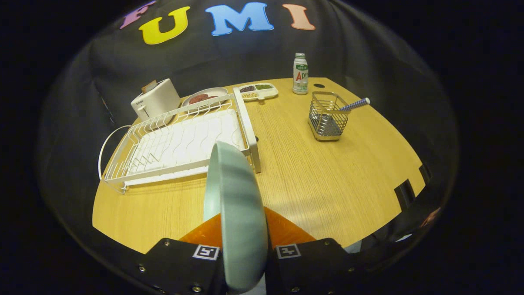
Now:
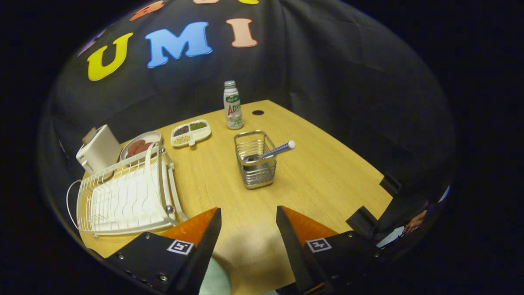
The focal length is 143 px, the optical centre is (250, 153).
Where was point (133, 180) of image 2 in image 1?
[194, 126]
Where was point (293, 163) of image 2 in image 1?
[355, 128]
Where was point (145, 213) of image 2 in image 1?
[205, 155]
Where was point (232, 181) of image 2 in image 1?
[303, 132]
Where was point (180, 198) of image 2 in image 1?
hidden
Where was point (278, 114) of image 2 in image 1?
[337, 90]
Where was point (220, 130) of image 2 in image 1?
[285, 93]
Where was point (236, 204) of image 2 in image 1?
[307, 151]
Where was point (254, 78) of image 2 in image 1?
[314, 56]
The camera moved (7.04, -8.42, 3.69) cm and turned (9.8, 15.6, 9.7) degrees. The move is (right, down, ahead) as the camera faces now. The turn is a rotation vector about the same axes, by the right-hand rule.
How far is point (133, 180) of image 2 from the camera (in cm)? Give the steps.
Match in image 1: (194, 126)
Lens distortion: too large to triangulate
Estimated depth ≈ 32.4 cm
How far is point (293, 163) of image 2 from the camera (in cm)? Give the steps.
Match in image 1: (355, 128)
Lens distortion: too large to triangulate
Estimated depth ≈ 34.5 cm
